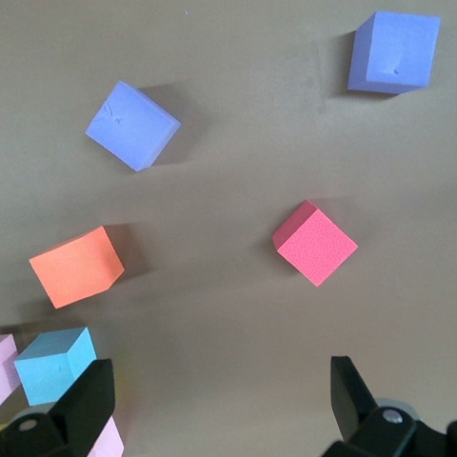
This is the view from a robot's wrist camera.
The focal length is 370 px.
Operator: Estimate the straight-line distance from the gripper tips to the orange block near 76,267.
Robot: 27.2 centimeters
